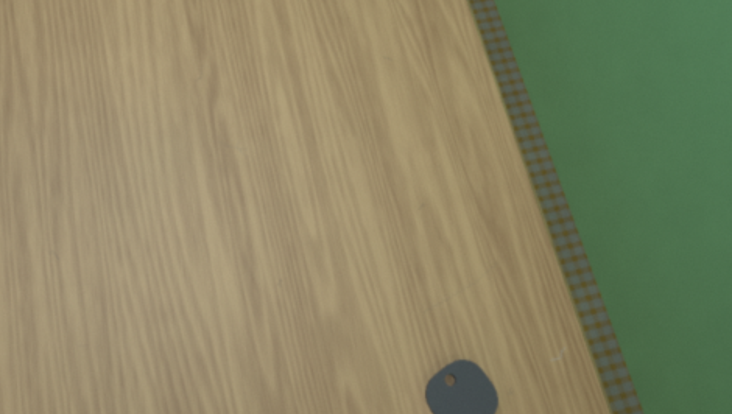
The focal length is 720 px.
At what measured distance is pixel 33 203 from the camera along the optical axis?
0.858ft

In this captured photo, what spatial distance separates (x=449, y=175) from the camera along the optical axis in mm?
279

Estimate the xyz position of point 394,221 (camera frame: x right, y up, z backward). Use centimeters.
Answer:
(1.1, -0.5, -27.1)

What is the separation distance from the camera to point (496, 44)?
1.123m

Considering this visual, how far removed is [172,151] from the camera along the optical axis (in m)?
0.272

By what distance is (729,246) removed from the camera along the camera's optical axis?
71.2 cm

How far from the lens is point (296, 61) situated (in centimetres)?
28.8

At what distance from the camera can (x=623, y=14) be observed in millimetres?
797

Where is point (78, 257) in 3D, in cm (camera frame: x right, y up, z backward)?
(-10.3, -1.8, -25.7)

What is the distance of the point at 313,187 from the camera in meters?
0.273

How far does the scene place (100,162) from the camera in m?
0.268
